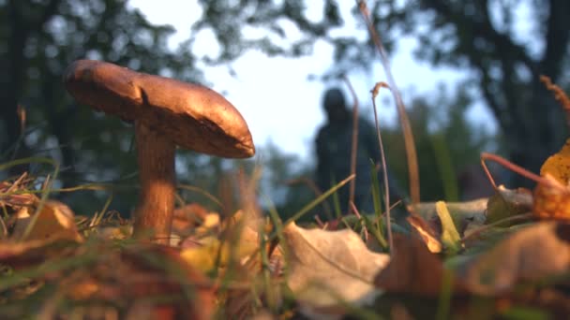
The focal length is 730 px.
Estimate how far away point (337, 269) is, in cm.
26.7
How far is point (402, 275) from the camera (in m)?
0.234
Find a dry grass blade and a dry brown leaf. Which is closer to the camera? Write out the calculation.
Dry grass blade: pixel (383, 163), depth ≈ 30.9 cm
Dry brown leaf: pixel (330, 266), depth ≈ 27.0 cm
Comparison: 27.0 < 30.9
Answer: dry brown leaf
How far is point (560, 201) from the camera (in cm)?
26.9
